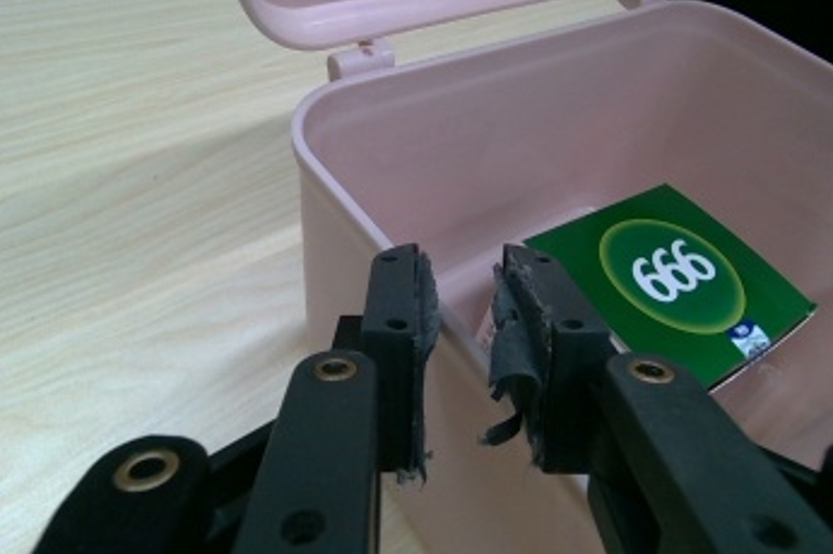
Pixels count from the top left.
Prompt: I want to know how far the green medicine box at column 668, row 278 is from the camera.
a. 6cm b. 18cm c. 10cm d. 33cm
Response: b. 18cm

